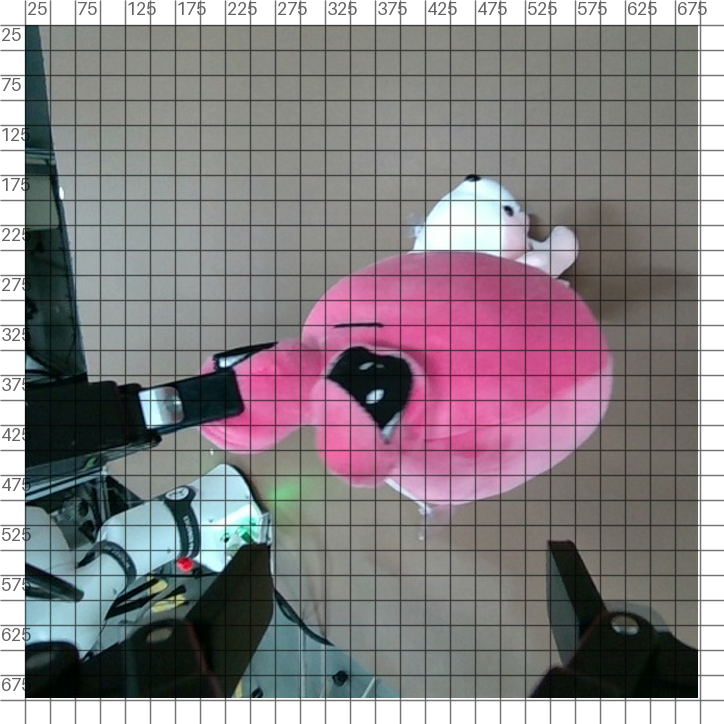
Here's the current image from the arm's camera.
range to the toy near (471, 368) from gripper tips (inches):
4
